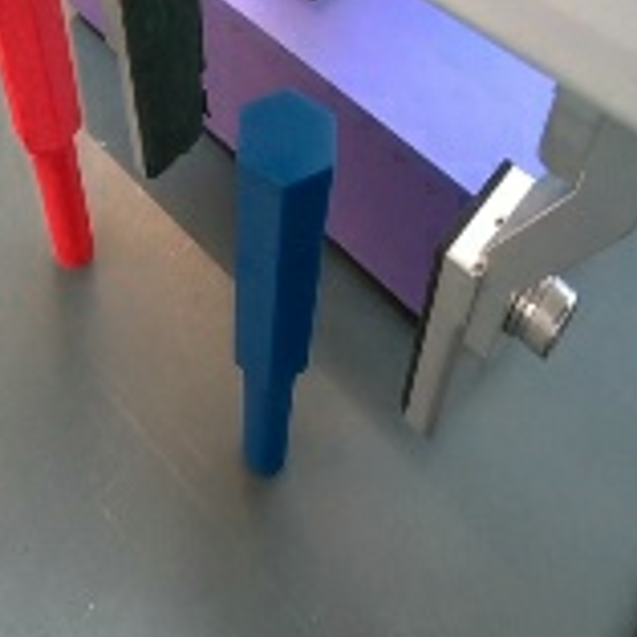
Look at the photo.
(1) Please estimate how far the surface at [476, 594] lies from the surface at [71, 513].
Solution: 12.8 cm
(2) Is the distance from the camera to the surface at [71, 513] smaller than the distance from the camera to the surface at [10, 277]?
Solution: Yes
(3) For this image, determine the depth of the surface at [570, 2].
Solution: 6.9 cm
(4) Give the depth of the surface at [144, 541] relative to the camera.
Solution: 18.9 cm
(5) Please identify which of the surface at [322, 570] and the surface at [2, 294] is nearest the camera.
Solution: The surface at [322, 570]
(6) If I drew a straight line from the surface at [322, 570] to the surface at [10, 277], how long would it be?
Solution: 14.2 cm
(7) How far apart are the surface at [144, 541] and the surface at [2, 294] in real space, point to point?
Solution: 9.5 cm
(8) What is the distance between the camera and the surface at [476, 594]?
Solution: 19.6 cm
